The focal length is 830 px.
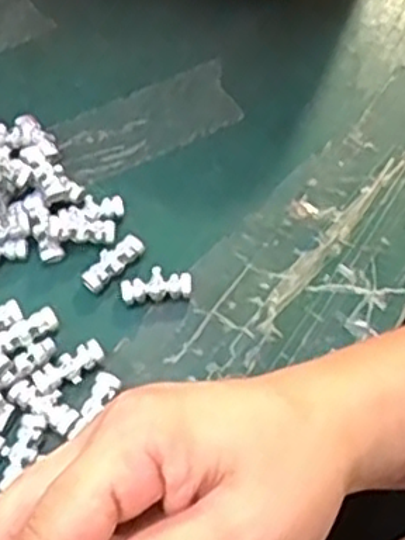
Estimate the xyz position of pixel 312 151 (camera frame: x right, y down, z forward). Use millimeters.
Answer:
(55, -59, 406)

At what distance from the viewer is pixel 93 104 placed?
0.422m

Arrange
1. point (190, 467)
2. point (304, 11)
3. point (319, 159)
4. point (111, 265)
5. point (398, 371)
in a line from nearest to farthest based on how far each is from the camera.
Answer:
point (190, 467) → point (398, 371) → point (111, 265) → point (319, 159) → point (304, 11)

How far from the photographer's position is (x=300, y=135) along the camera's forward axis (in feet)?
1.350

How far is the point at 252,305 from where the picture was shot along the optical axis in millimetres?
360

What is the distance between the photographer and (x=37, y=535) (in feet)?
0.742

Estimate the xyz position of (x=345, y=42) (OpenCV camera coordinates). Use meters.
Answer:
(0.077, -0.123, 0.440)

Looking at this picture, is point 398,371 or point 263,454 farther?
point 398,371

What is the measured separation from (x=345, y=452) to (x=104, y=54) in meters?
0.273

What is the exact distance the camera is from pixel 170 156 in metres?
0.406

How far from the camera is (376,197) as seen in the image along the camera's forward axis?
0.391 metres

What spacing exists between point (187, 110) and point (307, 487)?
0.232 meters

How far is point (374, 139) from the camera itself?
40.8cm

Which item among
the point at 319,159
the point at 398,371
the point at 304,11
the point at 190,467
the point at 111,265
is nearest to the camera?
the point at 190,467

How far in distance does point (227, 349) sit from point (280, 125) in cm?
12.8

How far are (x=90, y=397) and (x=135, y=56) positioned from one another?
196 mm

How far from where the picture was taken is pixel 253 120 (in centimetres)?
41.6

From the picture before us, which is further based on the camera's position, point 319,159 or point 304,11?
point 304,11

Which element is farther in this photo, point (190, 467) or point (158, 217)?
point (158, 217)

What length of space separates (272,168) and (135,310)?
0.102 meters

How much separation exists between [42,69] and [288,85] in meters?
0.130

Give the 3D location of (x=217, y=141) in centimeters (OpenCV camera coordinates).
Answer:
(0.7, -6.4, 41.0)

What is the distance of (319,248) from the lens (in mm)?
377
